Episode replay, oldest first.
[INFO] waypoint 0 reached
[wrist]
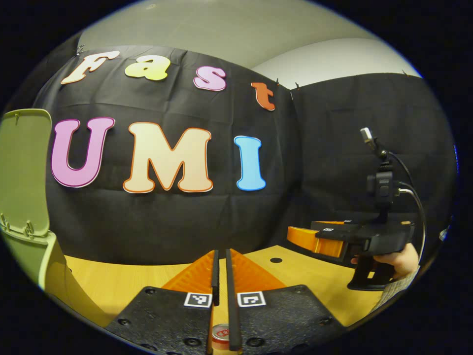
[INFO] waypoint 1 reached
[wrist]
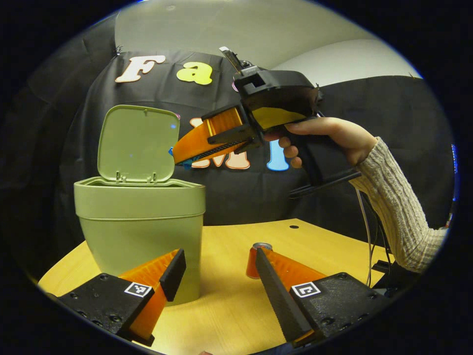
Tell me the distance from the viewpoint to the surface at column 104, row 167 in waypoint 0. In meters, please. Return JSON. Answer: {"value_m": 0.387}
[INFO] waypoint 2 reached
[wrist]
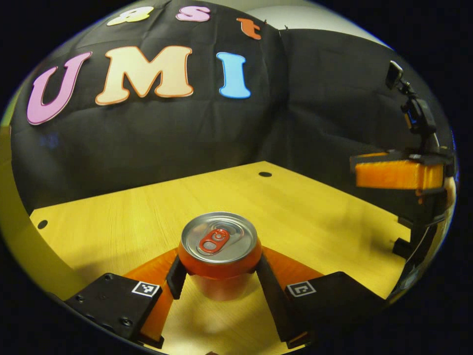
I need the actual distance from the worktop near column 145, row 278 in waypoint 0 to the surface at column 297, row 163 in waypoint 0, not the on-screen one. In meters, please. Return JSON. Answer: {"value_m": 1.003}
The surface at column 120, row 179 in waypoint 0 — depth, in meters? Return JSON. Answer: {"value_m": 0.417}
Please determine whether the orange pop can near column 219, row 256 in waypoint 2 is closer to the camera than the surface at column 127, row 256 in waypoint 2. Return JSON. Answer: {"value": true}
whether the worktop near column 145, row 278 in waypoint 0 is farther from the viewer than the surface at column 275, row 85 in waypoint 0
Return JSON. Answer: {"value": false}
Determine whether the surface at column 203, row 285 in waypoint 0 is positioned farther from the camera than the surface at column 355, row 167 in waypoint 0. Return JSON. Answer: {"value": false}
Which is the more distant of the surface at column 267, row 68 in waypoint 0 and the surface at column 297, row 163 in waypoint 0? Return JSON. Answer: {"value": "surface at column 267, row 68 in waypoint 0"}
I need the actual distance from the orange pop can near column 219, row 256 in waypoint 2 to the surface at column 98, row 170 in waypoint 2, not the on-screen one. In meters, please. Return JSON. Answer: {"value_m": 0.513}
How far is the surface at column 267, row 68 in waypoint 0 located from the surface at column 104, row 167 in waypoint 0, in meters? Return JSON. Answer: {"value_m": 2.359}
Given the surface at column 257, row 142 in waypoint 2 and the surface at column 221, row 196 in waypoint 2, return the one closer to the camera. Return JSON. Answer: {"value": "surface at column 221, row 196 in waypoint 2"}
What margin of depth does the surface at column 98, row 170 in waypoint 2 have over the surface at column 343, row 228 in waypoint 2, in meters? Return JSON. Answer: {"value_m": 0.055}
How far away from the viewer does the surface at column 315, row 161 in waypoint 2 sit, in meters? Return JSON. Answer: {"value_m": 0.749}
